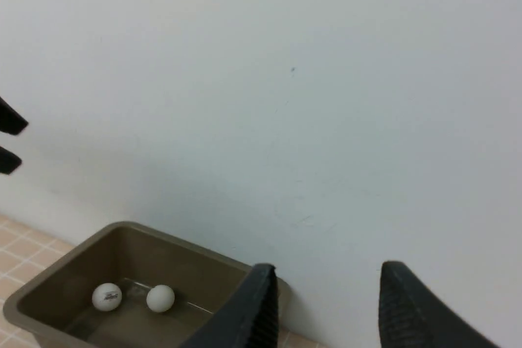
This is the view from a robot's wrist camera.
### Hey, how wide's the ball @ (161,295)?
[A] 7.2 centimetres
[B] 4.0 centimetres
[B]

